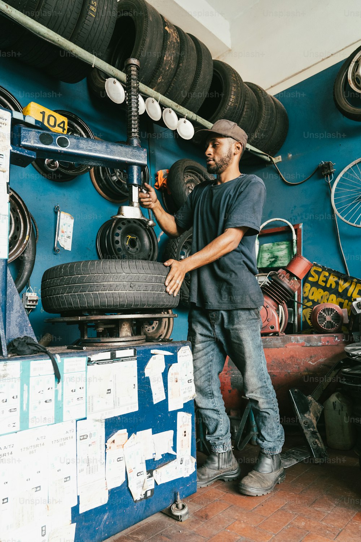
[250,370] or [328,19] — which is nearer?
[250,370]

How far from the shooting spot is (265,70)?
14.2 feet

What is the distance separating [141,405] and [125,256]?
5.97 feet

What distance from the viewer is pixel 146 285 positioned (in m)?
1.36

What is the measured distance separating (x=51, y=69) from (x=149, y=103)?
29.4 inches

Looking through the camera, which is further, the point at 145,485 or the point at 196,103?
the point at 196,103

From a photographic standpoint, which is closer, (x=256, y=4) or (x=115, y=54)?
(x=115, y=54)

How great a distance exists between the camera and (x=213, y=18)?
176 inches

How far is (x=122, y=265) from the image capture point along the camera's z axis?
1.34 meters

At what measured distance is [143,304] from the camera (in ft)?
4.42

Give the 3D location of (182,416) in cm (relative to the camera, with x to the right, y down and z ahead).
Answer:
(1, 58, 143)

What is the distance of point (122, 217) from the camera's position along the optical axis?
4.64ft

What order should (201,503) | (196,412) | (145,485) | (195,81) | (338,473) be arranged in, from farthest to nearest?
1. (195,81)
2. (196,412)
3. (338,473)
4. (201,503)
5. (145,485)

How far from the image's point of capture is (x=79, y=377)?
3.74ft

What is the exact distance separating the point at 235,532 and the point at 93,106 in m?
3.14

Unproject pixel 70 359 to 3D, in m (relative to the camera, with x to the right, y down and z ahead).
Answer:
(-0.34, 0.28, 1.12)

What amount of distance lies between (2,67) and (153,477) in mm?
2783

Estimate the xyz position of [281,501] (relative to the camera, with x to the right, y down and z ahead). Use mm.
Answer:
(431, 986, 1522)

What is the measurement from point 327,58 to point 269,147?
1087mm

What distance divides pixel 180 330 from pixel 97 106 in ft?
7.38

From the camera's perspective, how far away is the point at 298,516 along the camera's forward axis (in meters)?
1.39

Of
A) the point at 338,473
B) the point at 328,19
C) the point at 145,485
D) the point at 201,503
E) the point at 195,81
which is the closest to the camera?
the point at 145,485

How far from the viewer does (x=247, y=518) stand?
1.38m
